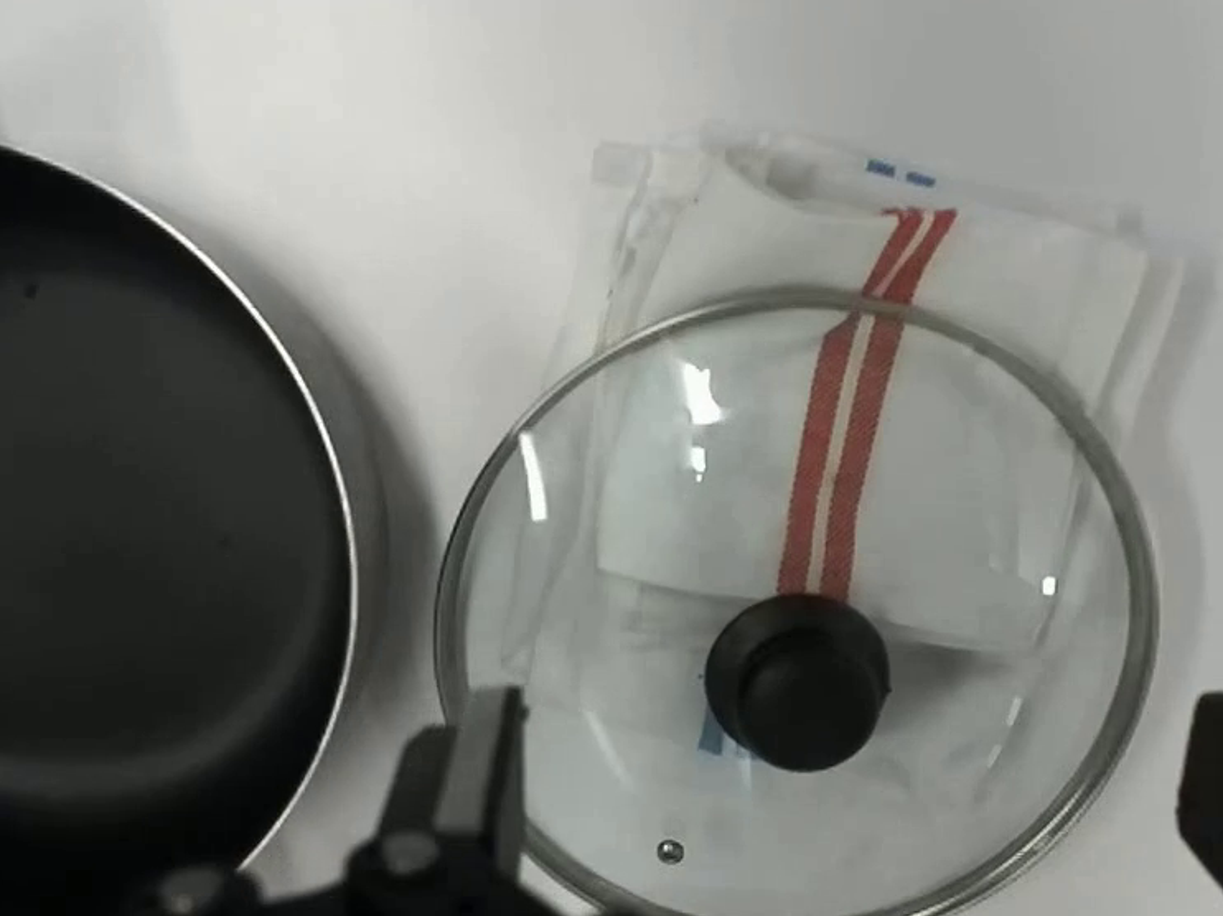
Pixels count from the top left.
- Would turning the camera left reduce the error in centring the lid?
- No.
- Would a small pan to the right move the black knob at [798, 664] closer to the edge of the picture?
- No.
